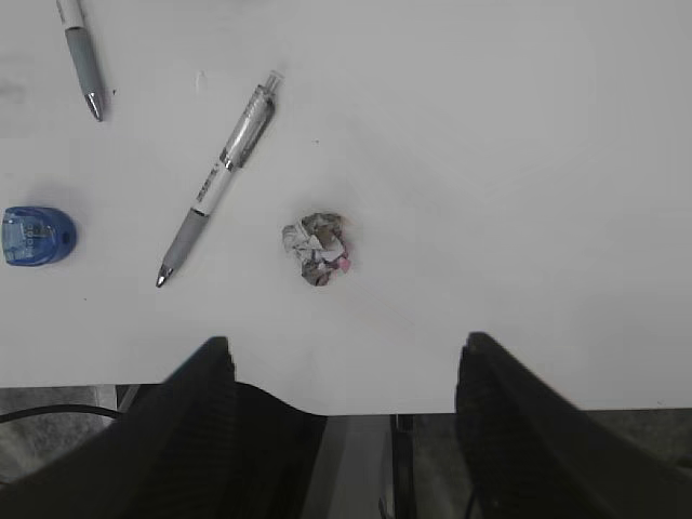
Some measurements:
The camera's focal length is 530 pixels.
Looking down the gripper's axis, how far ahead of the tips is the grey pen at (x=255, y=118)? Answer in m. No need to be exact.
0.22 m
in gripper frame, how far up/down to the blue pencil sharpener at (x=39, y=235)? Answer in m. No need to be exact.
Down: 0.06 m
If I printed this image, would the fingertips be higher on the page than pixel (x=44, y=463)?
Yes
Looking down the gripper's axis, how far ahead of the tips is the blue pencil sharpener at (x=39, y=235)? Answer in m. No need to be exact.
0.20 m
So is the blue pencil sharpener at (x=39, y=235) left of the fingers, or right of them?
Left
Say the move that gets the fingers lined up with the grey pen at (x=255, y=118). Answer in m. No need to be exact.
Left: 0.05 m, then up: 0.01 m
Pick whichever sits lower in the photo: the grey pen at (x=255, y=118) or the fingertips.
The fingertips
